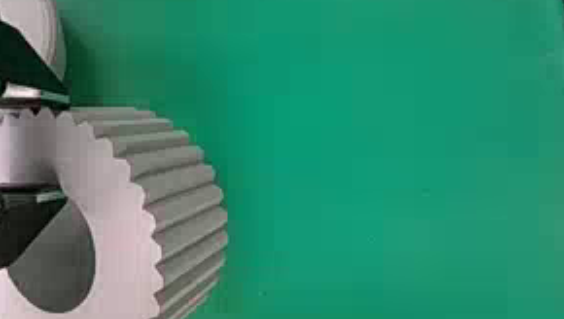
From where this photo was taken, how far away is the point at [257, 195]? 274 millimeters
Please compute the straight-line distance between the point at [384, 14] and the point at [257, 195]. 169 millimeters
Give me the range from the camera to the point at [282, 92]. 285 millimeters
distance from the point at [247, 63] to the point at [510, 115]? 232 millimeters
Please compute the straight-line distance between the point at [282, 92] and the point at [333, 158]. 58 millimeters
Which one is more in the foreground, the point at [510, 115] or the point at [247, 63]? The point at [247, 63]
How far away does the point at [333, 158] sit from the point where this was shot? 298 millimeters
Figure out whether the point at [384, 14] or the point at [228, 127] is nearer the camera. The point at [228, 127]
